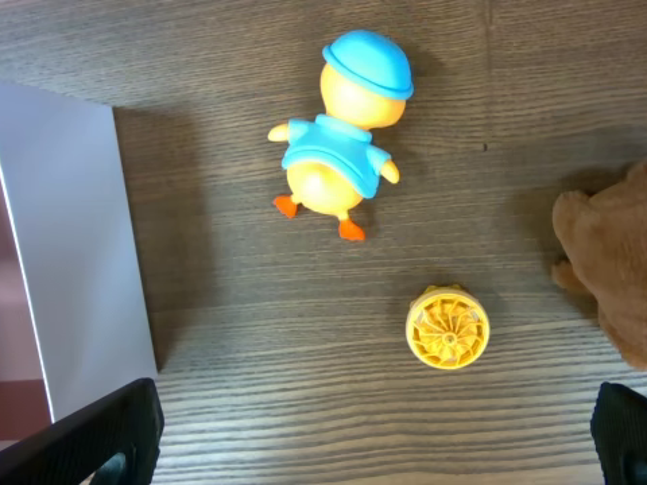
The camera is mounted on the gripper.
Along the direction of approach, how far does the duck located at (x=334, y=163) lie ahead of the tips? 16.0 cm
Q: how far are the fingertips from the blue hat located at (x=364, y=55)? 18.9 cm
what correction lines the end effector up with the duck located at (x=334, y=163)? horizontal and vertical left by 2.5 cm, then up by 1.1 cm
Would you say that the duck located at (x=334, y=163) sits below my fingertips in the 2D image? no
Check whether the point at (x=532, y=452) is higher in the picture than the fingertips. no
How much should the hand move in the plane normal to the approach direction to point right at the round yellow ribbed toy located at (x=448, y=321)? right by 4.1 cm, then down by 8.4 cm
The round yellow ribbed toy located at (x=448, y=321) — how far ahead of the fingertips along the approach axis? 15.1 cm
